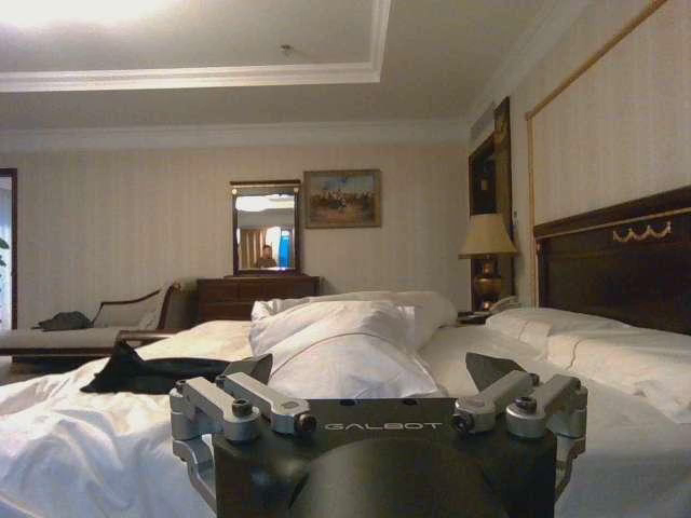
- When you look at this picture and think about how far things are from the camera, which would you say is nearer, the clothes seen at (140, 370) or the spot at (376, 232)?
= clothes seen at (140, 370)
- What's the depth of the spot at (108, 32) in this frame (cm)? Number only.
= 280.5
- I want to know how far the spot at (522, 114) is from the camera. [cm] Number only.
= 290.2
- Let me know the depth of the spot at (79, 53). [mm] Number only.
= 3057
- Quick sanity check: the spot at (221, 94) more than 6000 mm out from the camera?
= No.
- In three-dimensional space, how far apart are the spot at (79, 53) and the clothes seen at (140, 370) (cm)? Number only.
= 299.3
